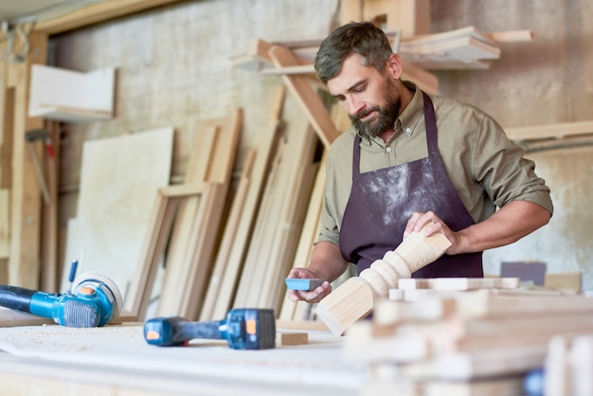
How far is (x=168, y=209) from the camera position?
611cm

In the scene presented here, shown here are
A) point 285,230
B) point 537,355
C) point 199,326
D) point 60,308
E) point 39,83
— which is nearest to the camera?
point 537,355

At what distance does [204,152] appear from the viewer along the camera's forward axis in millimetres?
6039

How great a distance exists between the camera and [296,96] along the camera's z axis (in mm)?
4895

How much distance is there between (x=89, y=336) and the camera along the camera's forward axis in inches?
88.4

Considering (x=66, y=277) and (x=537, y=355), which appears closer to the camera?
(x=537, y=355)

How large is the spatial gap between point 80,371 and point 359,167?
1.65m

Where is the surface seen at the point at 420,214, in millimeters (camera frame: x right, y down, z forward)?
(379, 51, 2375)

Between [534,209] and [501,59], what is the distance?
8.35ft

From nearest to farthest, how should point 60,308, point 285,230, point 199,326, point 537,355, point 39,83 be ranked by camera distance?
point 537,355 < point 199,326 < point 60,308 < point 285,230 < point 39,83

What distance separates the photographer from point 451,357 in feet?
3.51

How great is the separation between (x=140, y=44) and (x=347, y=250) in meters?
4.43

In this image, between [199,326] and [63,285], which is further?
[63,285]

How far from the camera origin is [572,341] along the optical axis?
3.99ft

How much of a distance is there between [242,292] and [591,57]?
9.09ft

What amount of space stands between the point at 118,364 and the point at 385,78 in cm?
154

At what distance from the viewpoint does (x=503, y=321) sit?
1.17 metres

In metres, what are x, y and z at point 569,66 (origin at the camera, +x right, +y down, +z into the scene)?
(1.66, -0.80, 4.70)

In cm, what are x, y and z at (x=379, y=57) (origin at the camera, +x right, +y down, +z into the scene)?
(29, -50, 274)

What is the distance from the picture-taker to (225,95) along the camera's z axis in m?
6.20

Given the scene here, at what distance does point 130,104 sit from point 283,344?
17.2 feet

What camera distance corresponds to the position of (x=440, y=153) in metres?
2.79

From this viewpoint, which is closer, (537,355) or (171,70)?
(537,355)
